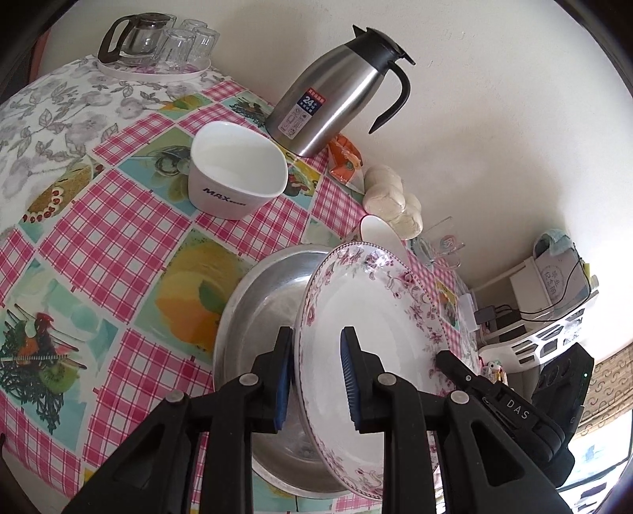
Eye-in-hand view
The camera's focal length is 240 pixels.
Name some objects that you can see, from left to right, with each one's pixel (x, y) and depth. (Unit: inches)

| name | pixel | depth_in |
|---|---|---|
| white cup | [235, 170] | 11.1 |
| silver metal basin | [269, 297] | 7.7 |
| orange snack packet | [345, 161] | 16.4 |
| white cup | [371, 229] | 13.8 |
| clear glass cup | [438, 245] | 20.3 |

